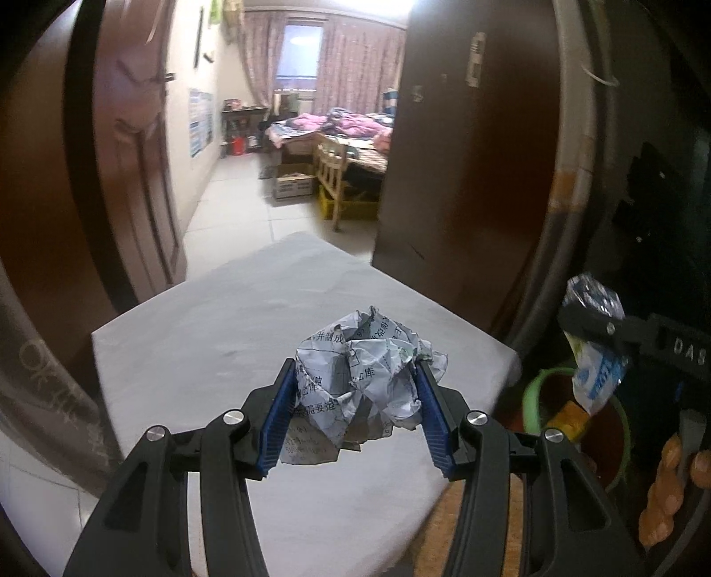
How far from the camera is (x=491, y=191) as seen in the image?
0.435 meters

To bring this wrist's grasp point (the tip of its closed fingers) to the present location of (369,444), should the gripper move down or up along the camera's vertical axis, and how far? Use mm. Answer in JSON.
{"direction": "down", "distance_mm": 129}

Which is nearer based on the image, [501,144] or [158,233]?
[501,144]

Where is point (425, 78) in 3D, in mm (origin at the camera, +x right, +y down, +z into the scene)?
(234, -738, 663)

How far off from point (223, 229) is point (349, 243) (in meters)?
0.801

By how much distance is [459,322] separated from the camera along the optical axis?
454mm

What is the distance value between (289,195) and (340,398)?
203.9cm

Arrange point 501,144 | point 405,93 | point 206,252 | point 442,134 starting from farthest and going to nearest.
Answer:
1. point 206,252
2. point 405,93
3. point 442,134
4. point 501,144

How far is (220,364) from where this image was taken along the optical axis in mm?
330

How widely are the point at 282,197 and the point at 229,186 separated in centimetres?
69.6

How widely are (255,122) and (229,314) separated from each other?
12.877 ft

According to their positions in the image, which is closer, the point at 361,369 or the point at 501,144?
the point at 361,369

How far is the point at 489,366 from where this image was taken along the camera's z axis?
0.381m

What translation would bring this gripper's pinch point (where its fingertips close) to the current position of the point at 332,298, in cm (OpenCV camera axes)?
(-3.8, -3.8, 33.4)

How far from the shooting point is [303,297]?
45.8 cm

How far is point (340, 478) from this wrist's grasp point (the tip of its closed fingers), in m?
0.190

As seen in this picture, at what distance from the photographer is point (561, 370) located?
35.0 cm

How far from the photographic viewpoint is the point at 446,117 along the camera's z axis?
0.645 meters

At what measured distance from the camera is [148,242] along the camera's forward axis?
61.5 cm

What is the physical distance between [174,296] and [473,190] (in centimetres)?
60.8

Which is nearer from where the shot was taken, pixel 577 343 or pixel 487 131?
pixel 577 343

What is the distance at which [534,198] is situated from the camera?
34.2 cm

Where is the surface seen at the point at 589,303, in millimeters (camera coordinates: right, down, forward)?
(137, 2, 115)

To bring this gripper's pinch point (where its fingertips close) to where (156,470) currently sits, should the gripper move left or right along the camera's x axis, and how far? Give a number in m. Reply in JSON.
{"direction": "left", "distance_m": 0.052}

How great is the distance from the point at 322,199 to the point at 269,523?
1803 mm

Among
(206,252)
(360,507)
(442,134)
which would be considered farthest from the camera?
(206,252)

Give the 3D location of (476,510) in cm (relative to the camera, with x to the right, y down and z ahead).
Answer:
(2.6, 4.5, 4.1)
